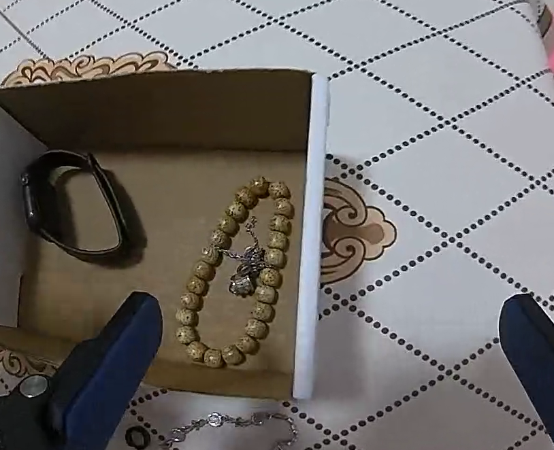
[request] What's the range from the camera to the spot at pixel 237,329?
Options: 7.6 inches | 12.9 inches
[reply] 7.6 inches
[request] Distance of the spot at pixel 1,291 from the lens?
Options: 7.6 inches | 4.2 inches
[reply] 7.6 inches
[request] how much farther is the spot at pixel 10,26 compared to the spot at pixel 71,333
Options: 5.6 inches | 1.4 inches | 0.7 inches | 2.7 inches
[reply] 2.7 inches
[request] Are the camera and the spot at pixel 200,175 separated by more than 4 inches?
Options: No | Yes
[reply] Yes
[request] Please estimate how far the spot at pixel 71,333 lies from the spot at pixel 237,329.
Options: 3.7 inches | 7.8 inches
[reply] 3.7 inches
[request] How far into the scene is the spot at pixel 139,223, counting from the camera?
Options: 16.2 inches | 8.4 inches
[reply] 8.4 inches
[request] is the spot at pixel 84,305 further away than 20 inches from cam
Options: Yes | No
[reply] No
